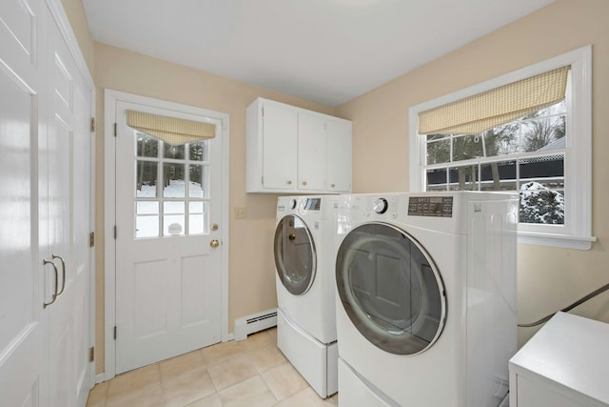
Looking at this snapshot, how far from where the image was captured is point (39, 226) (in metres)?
0.83

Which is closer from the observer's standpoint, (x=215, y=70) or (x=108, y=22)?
(x=108, y=22)

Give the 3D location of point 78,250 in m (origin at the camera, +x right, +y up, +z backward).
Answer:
(-1.27, -0.26, -1.41)

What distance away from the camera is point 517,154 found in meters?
1.62

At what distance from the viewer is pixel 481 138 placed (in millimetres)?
1821

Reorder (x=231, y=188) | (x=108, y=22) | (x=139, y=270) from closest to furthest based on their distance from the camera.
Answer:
(x=108, y=22) < (x=139, y=270) < (x=231, y=188)

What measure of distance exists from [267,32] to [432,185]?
172 cm

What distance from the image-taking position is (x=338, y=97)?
2.73 meters

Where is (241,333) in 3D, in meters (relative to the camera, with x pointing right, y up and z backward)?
(-0.58, -1.20, -2.30)

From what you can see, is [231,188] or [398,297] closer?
[398,297]

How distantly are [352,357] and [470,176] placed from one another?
1530 millimetres

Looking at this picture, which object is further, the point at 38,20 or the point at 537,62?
the point at 537,62

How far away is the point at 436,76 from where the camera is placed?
6.57ft

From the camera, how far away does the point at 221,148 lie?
7.31 feet

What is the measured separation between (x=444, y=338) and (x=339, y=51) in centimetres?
195

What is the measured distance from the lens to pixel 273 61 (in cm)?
204

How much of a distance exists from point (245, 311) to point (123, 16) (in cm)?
240

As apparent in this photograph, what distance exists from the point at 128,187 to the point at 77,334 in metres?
0.98

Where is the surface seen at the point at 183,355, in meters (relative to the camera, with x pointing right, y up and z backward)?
(-1.00, -1.25, -2.06)

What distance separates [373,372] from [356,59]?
84.3 inches

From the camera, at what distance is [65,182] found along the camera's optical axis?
3.86 feet

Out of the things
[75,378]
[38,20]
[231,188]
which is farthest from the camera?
[231,188]

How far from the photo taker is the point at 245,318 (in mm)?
2354
